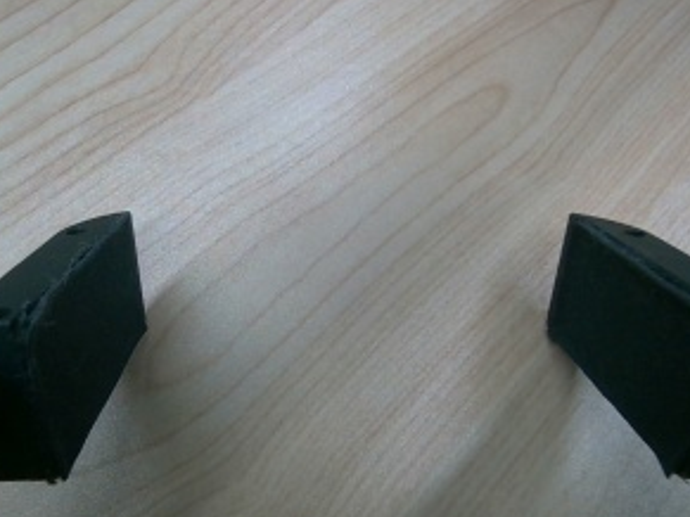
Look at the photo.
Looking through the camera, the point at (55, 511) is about 8.7 centimeters away.
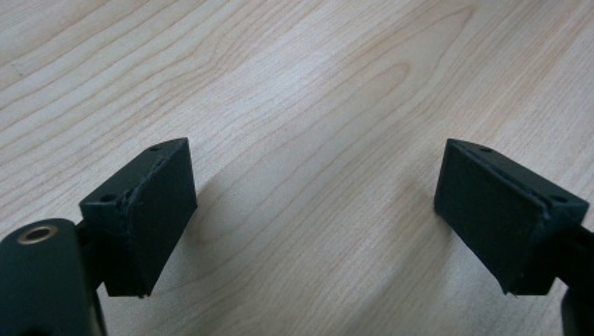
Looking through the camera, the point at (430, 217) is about 10.3 centimeters away.
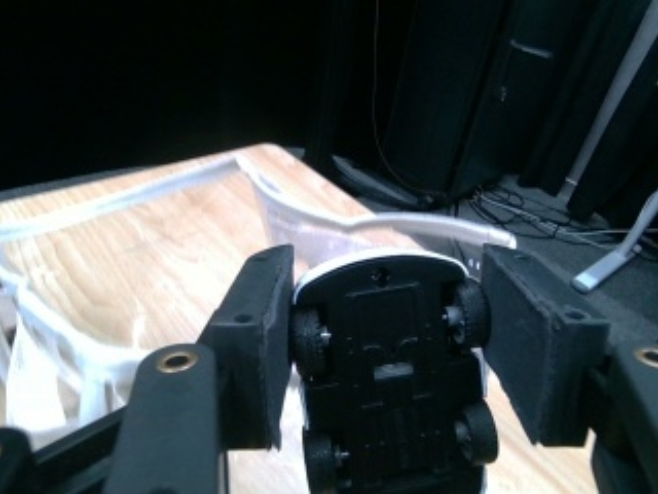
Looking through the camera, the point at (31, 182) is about 130.3 centimeters away.
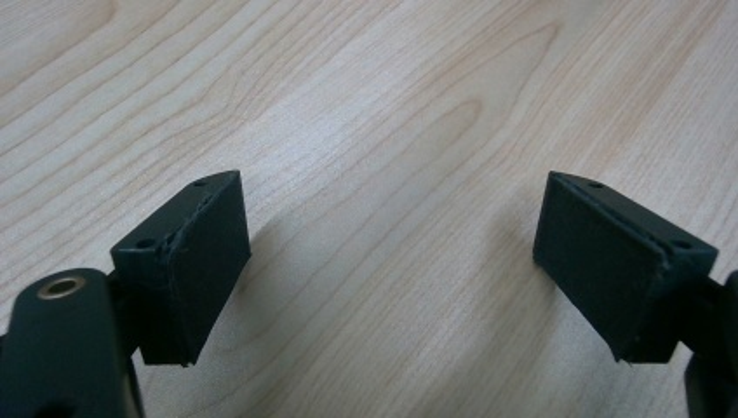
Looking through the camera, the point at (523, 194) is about 11.2 centimeters away.
